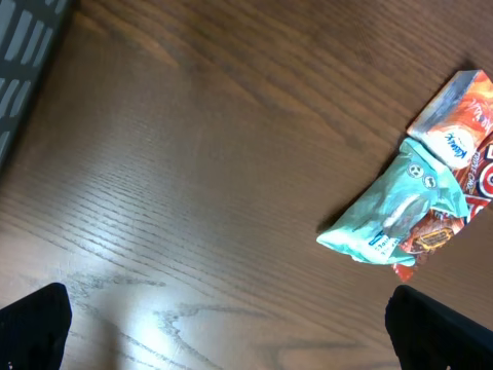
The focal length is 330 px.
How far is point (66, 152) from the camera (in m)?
0.275
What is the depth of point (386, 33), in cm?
28.8
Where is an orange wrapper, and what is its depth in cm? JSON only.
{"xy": [460, 117], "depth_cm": 27.9}
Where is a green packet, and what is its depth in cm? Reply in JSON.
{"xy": [416, 188], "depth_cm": 28.1}
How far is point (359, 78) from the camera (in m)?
0.293
